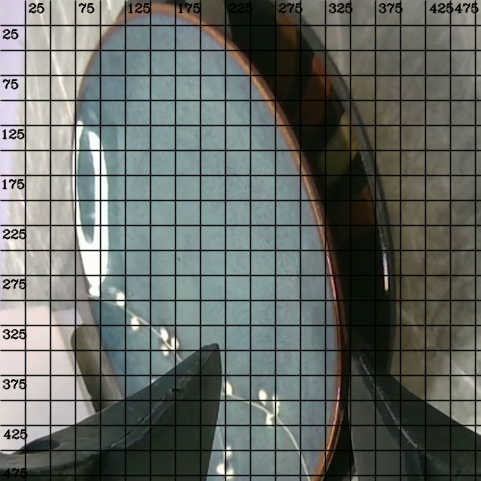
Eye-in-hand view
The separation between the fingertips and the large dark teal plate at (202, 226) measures 4 in.
